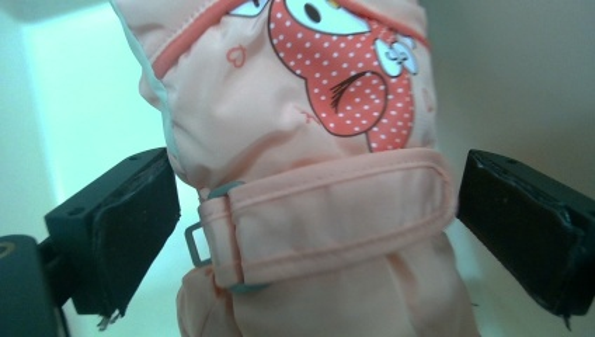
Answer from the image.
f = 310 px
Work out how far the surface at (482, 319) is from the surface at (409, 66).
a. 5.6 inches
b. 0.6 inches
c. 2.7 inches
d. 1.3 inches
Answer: a
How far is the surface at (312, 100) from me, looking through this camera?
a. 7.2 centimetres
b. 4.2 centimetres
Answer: a
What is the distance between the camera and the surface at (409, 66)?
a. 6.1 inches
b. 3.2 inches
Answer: b
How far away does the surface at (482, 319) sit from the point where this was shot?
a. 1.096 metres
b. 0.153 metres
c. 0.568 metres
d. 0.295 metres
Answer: b
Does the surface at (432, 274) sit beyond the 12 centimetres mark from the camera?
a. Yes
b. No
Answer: b
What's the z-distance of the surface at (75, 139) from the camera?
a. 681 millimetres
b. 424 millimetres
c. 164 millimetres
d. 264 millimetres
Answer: c
